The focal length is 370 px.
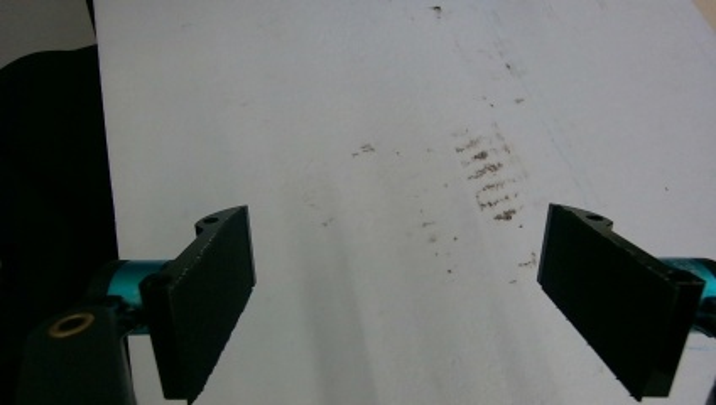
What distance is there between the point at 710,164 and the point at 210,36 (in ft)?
1.267

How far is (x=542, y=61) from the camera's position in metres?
0.292

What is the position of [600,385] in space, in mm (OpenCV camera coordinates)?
(143, 108, 214)

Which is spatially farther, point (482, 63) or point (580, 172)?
point (482, 63)

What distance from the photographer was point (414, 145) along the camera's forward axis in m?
0.255

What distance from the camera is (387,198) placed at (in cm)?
24.0

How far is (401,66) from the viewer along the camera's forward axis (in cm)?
27.6

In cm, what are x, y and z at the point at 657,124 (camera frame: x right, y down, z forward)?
(23.4, -6.1, 28.4)

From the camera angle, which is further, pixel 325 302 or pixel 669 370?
pixel 325 302

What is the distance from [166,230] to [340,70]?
0.161m

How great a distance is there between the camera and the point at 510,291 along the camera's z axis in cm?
22.8

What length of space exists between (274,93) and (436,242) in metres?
0.151

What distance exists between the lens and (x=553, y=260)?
101mm

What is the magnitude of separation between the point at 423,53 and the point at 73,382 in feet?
0.941

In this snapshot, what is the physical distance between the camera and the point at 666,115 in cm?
28.7

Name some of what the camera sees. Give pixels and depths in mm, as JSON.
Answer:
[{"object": "white tabletop", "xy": [380, 102], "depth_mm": 264}]

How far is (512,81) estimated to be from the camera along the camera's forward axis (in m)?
0.282

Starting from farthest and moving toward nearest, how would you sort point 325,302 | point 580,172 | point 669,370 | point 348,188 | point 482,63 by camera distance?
point 482,63 > point 580,172 > point 348,188 > point 325,302 > point 669,370
